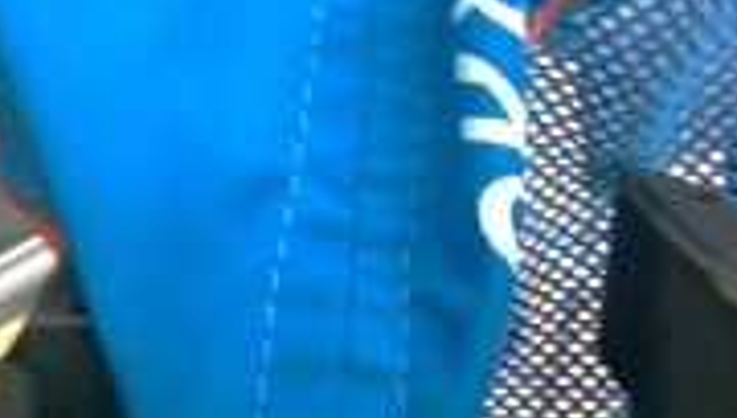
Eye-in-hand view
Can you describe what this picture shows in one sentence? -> It is a blurry close-up of stitched blue fabric with white markings, with dark mesh beside it and a black object at the right.
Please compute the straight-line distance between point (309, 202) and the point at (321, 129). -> It comes to 1.3 cm.
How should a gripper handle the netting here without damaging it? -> Grip it gently and avoid snagging or pulling on its holes.
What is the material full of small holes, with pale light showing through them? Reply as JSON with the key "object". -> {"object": "mesh"}
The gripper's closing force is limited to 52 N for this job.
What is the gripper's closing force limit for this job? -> The closing force limit is 52 N.
